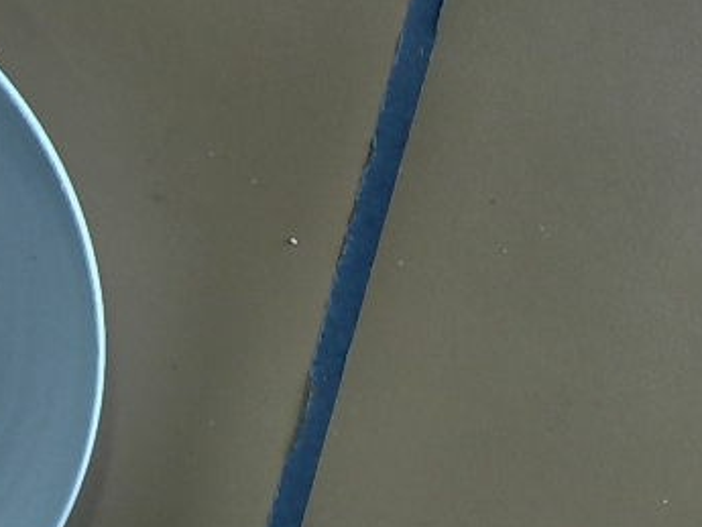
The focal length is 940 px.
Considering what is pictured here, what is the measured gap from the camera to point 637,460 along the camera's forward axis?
0.29 metres

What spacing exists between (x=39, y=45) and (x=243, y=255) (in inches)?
3.37

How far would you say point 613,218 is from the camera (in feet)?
0.92

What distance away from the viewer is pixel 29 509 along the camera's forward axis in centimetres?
27.5

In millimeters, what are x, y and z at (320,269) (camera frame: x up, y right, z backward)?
(-2, -9, -281)

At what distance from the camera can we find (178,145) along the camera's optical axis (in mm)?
276

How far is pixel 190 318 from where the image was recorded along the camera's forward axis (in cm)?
28.4

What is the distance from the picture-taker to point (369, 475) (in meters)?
0.29

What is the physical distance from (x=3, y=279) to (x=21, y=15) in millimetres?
78

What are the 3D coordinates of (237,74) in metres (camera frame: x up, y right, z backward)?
(0.055, -0.033, -0.273)

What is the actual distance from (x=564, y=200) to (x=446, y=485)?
3.68 inches

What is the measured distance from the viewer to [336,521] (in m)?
0.29

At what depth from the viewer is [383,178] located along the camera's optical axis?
277mm

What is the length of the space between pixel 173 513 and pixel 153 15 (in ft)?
0.49

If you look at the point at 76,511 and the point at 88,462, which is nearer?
the point at 88,462

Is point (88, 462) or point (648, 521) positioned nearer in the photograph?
point (88, 462)

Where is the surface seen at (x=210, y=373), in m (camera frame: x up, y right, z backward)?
(-0.033, -0.043, -0.286)

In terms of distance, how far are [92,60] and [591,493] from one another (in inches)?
7.80

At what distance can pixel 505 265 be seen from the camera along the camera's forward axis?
28.1 cm

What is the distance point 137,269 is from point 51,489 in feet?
0.22
